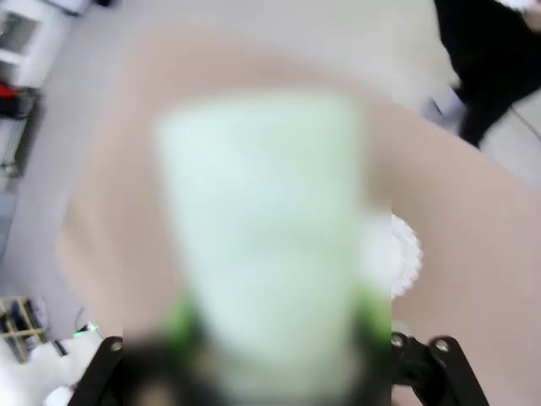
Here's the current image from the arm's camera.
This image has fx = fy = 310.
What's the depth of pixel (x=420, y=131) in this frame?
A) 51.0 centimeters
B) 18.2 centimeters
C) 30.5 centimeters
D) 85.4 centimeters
C
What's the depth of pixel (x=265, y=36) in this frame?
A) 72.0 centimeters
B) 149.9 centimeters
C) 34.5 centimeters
B
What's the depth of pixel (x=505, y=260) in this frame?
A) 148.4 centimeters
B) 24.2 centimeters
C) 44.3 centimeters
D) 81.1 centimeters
B
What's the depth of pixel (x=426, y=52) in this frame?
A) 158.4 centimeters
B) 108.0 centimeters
B
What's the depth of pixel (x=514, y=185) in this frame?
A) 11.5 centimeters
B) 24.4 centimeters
B
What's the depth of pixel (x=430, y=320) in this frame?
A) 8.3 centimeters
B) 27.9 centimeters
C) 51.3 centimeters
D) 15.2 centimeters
B
